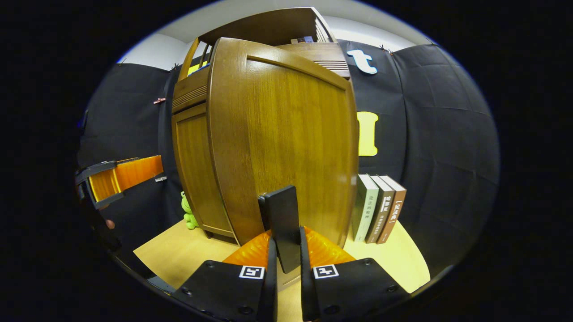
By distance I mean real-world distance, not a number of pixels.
Input: How far is point <404, 178> located from point <278, 144>?
Output: 42.8 inches
Input: So how far away from us is point <281, 144> in this picture?
Output: 5.8 inches
Input: Give me the direct distance from point <378, 207> to point <281, 144>.
Output: 16.7 inches
Input: Say whether point <278, 130> sits closer to the lens than point <378, 207> does. (Y/N)
Output: Y
Input: So how far away from us is point <283, 126> in this picture?
Output: 5.8 inches
Input: How far back from the lens is point <404, 178>?
Output: 31.1 inches
Input: How far does the camera sit from point <278, 144>?
Output: 5.8 inches
